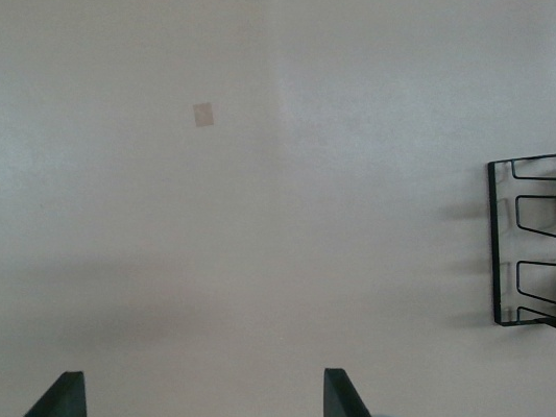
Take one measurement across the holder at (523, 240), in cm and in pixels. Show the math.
True span ≈ 22.8 cm
Edges: (524, 157), (524, 324)
Span in pixels = 324 - 157 = 167 px
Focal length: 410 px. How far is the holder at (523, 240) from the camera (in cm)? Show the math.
Depth = focal length · true span / span in pixels = 410 · 22.8 / 167 = 56.0 cm
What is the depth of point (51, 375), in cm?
56.8
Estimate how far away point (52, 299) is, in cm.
55.9
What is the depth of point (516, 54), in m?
0.526
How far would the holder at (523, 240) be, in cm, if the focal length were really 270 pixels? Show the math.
Depth = focal length · true span / span in pixels = 270 · 22.8 / 167 = 36.9 cm
